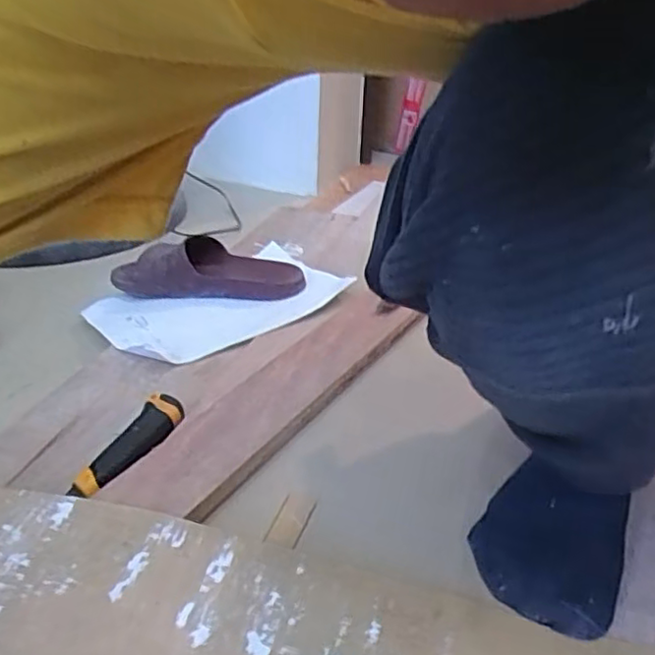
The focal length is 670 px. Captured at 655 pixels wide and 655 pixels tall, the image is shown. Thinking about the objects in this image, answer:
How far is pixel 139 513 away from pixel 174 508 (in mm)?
24

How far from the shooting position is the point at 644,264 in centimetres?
18.9

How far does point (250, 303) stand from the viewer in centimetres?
81.6

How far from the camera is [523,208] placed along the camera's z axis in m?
0.195

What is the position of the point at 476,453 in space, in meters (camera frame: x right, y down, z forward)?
(0.127, 0.108, 0.568)

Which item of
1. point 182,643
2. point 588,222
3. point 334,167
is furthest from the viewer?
point 334,167

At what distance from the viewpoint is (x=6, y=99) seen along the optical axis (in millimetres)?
226

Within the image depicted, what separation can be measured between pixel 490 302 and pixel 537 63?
0.074 metres

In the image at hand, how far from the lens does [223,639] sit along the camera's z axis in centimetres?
39.2

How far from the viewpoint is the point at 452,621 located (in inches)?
16.67

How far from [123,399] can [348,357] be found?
0.725 feet

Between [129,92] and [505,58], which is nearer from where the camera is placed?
[505,58]

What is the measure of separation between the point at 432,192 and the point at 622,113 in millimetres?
66

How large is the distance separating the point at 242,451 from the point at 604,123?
40.9 cm

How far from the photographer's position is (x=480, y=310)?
0.742ft

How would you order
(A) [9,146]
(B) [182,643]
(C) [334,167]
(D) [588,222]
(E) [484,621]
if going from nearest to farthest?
1. (D) [588,222]
2. (A) [9,146]
3. (B) [182,643]
4. (E) [484,621]
5. (C) [334,167]

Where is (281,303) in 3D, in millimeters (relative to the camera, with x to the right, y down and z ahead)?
(-56, -30, 817)

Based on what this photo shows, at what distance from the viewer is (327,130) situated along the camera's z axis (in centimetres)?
125.7

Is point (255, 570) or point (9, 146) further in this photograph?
point (255, 570)

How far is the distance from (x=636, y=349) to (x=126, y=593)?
13.52 inches

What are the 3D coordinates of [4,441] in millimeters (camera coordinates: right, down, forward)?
(-280, 98, 577)

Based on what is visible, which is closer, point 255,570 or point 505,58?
point 505,58

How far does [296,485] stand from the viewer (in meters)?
0.523
